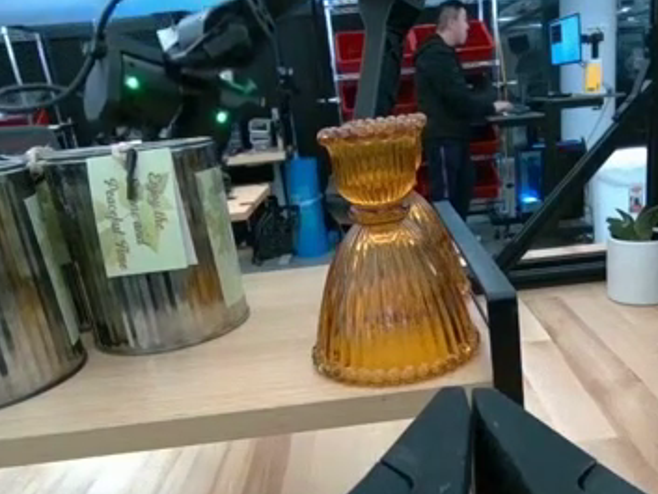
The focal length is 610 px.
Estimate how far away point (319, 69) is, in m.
3.413
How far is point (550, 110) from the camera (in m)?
3.274
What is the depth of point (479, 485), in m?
0.092
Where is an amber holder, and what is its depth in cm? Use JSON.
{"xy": [399, 336], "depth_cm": 22.3}
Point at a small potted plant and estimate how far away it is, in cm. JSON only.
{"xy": [640, 250], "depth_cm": 67.0}
